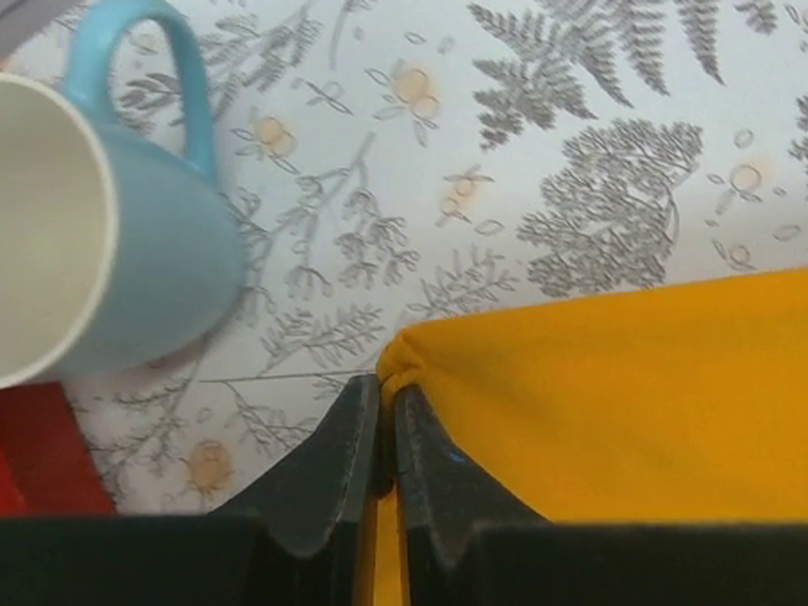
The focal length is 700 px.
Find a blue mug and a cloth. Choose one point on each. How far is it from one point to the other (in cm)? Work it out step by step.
Blue mug: pixel (36, 244), depth ≈ 23.0 cm
Cloth: pixel (803, 394), depth ≈ 22.7 cm
Difference in the image plane ≈ 25.6 cm
Depth difference = 23.0 - 22.7 = 0.3 cm
Straight-line distance = √(difference in the image plane² + depth difference²) = √(25.6² + 0.3²) = 25.6 cm
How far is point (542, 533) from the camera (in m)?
0.04
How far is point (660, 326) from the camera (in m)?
0.24
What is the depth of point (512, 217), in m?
0.25
